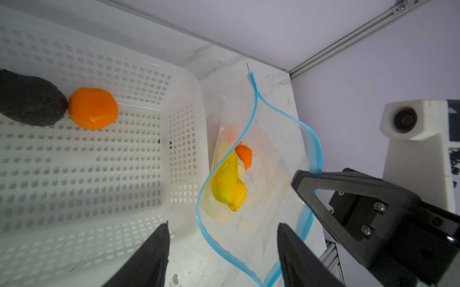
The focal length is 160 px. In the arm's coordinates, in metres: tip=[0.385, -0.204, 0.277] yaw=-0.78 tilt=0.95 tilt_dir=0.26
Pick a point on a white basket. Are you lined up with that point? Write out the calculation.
White basket: at (91, 187)
Going straight down, the gripper lands at: (141, 210)
Error right in the picture ~ -0.077 m
Error up in the picture ~ 0.035 m
Picture right, in the arm's axes = (cos(yaw), sin(yaw)) = (cos(-0.78), sin(-0.78)) = (0.711, -0.703)
Picture up, in the arm's axes = (-sin(yaw), cos(yaw)) = (0.703, 0.711)
Move = error right * picture right + error up * picture up = -0.077 * (0.711, -0.703) + 0.035 * (0.703, 0.711) = (-0.030, 0.079) m
Goal = tip + move = (0.385, -0.204) + (-0.030, 0.079) = (0.355, -0.125) m
Distance to move = sqrt((-0.030)**2 + 0.079**2) = 0.085 m
Lined up (within 0.02 m)? 0.085 >= 0.02, so no
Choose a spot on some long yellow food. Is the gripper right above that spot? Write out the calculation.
Long yellow food: at (226, 176)
Going straight down, the gripper lands at: (141, 210)
Error right in the picture ~ 0.110 m
Error up in the picture ~ 0.052 m
Picture right, in the arm's axes = (cos(yaw), sin(yaw)) = (cos(-0.78), sin(-0.78)) = (0.711, -0.703)
Picture up, in the arm's axes = (-sin(yaw), cos(yaw)) = (0.703, 0.711)
Move = error right * picture right + error up * picture up = 0.110 * (0.711, -0.703) + 0.052 * (0.703, 0.711) = (0.115, -0.040) m
Goal = tip + move = (0.385, -0.204) + (0.115, -0.040) = (0.500, -0.244) m
Distance to move = sqrt(0.115**2 + (-0.040)**2) = 0.122 m
Lined up (within 0.02 m)? 0.122 >= 0.02, so no
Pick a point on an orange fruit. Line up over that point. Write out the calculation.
Orange fruit: at (93, 107)
Going straight down, the gripper lands at: (141, 210)
Error right in the picture ~ -0.093 m
Error up in the picture ~ 0.141 m
Picture right, in the arm's axes = (cos(yaw), sin(yaw)) = (cos(-0.78), sin(-0.78)) = (0.711, -0.703)
Picture up, in the arm's axes = (-sin(yaw), cos(yaw)) = (0.703, 0.711)
Move = error right * picture right + error up * picture up = -0.093 * (0.711, -0.703) + 0.141 * (0.703, 0.711) = (0.033, 0.166) m
Goal = tip + move = (0.385, -0.204) + (0.033, 0.166) = (0.418, -0.038) m
Distance to move = sqrt(0.033**2 + 0.166**2) = 0.169 m
Lined up to begin with (within 0.02 m)? 0.169 >= 0.02, so no
